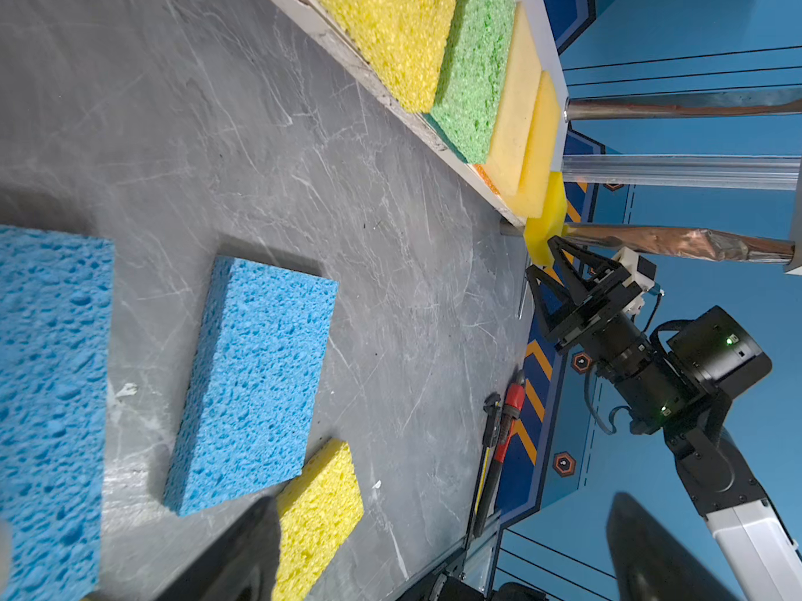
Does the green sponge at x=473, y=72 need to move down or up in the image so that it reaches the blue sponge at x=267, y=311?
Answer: down
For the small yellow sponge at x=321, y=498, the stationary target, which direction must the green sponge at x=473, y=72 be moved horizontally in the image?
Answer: left
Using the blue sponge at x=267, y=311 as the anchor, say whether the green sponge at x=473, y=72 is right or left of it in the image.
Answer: right
